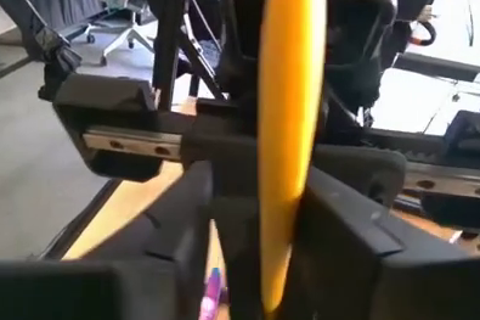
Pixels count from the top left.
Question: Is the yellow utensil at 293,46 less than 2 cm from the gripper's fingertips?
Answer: no

